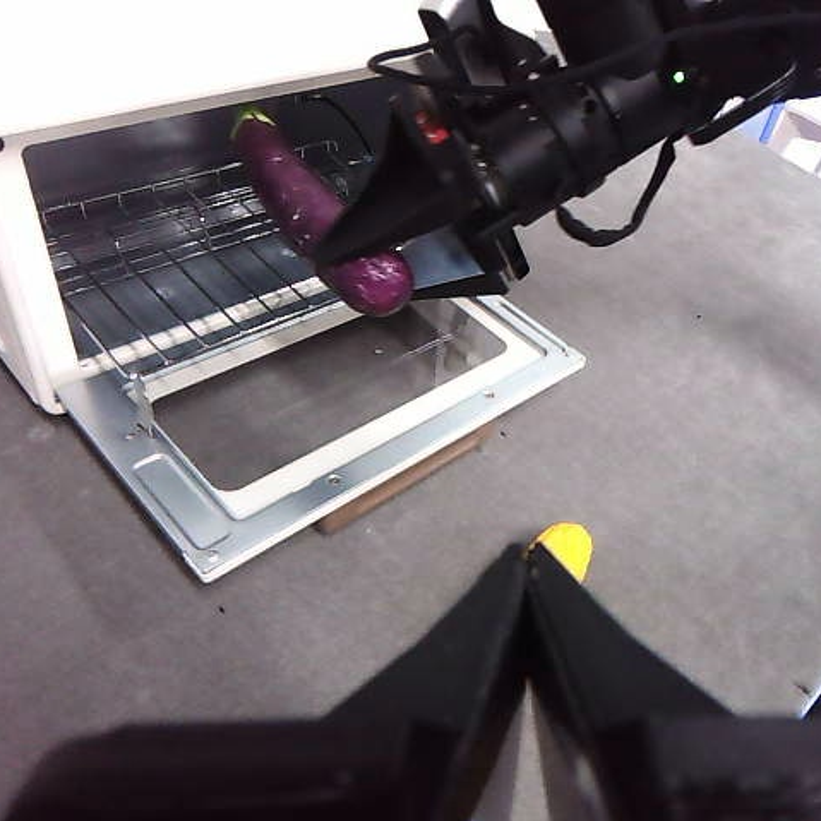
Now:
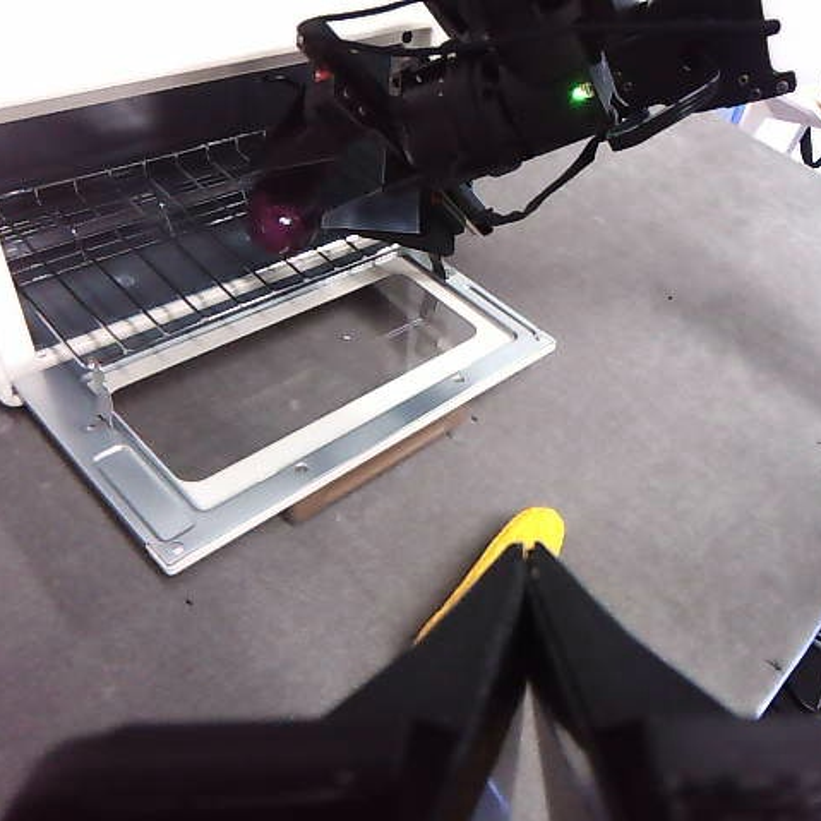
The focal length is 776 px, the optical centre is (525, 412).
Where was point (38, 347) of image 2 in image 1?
[81, 356]
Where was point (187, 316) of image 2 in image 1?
[226, 328]
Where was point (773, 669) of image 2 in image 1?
[801, 692]
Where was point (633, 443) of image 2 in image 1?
[660, 461]
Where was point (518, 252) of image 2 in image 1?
[546, 269]
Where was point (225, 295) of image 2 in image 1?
[262, 308]
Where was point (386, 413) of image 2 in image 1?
[417, 427]
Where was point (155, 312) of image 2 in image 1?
[194, 324]
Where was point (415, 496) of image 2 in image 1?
[444, 509]
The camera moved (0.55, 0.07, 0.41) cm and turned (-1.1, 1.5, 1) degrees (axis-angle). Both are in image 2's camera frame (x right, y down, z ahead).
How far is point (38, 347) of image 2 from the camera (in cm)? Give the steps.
Same point in image 1: (81, 356)
Lens distortion: small
With the camera's turn undone = (81, 356) rotated by (1.1, -1.5, -1) degrees = (52, 348)
Disparity in x = 52 − 38 = 14 px
Pixels from centre = 52 − 525 = -473 px
Depth = (focal length × move right − pixels from centre × move ahead) / disparity = (776 × 0.55 − (-473) × 0.41) / 14 = (426.8 − (-193.93)) / 14 = 620.73 / 14 = 44.3 cm
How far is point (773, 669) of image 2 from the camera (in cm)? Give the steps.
Same point in image 1: (801, 692)
Lens distortion: small
With the camera's turn undone = (801, 692) rotated by (1.1, -1.5, -1) degrees = (781, 668)
Disparity in x = 781 − 773 = 8 px, too small to triangulate
Depth ≈ 45.5 cm
